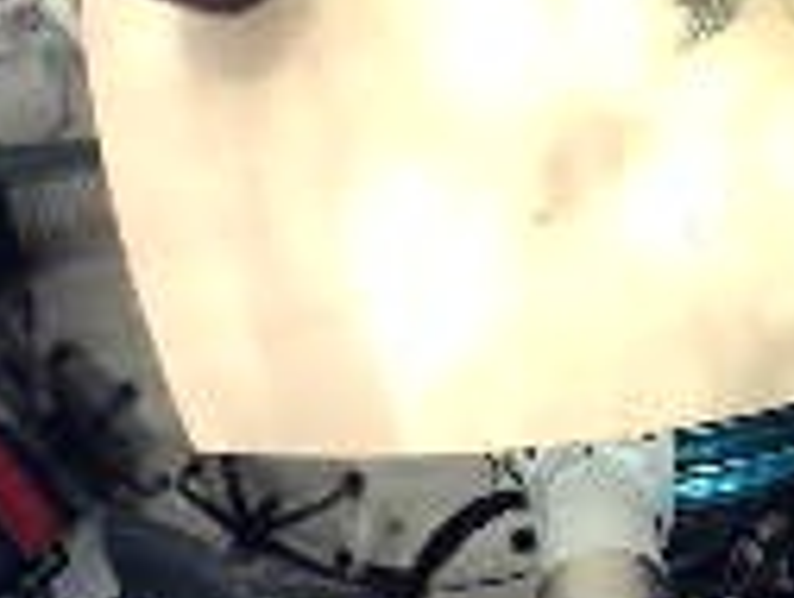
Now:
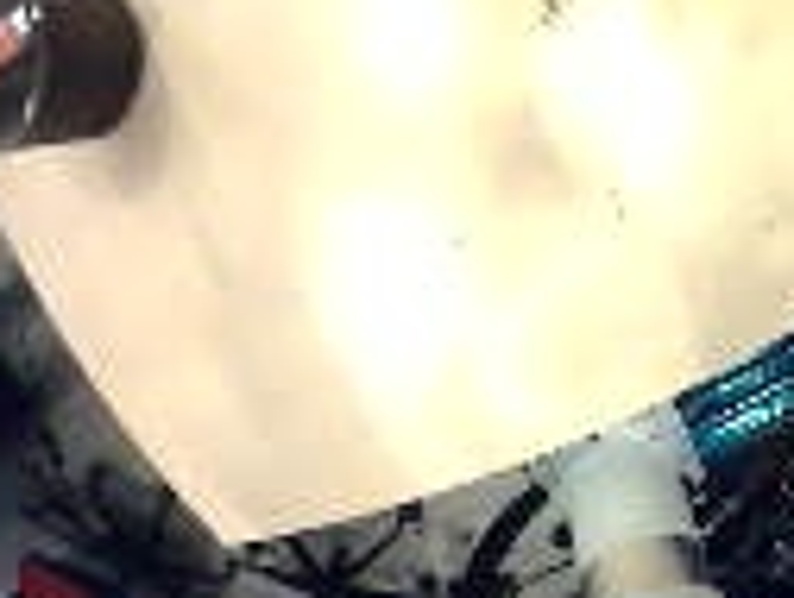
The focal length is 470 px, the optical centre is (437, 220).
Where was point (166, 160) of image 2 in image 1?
[276, 59]
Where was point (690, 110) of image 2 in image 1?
[778, 170]
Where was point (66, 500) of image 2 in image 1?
[24, 367]
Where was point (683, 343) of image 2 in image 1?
[703, 383]
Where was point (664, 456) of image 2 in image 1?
[649, 485]
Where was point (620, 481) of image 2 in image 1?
[604, 494]
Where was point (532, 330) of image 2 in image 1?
[573, 326]
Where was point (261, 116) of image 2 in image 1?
[392, 46]
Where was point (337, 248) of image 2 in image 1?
[420, 191]
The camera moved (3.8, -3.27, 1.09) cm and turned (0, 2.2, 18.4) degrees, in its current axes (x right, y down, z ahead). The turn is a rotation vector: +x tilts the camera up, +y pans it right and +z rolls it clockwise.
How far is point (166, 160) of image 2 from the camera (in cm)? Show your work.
Match in image 1: (276, 59)
Lens distortion: too large to triangulate
Depth by eye ≈ 31.2 cm
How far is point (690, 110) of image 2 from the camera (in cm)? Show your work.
Match in image 1: (778, 170)
Lens distortion: too large to triangulate
Depth by eye ≈ 27.1 cm
